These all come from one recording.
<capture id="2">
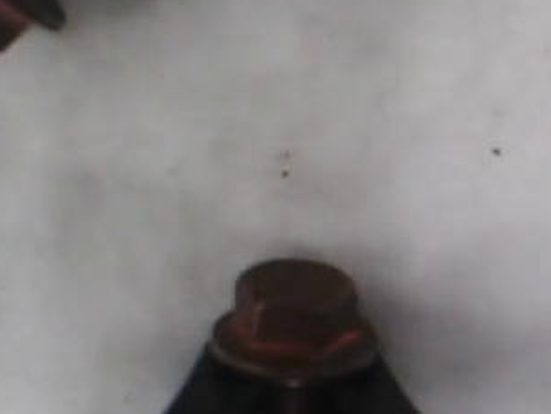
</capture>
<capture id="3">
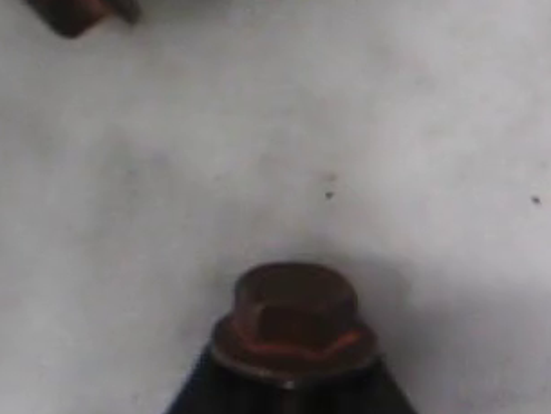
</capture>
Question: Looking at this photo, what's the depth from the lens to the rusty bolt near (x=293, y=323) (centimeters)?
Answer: 10.6 centimetres.

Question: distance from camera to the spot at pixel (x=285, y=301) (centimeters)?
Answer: 10.7 centimetres.

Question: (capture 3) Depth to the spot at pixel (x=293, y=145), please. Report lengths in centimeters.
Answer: 11.5 centimetres.

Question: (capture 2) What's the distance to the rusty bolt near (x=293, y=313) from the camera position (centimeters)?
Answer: 10.5 centimetres.

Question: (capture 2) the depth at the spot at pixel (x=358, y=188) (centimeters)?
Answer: 11.4 centimetres.

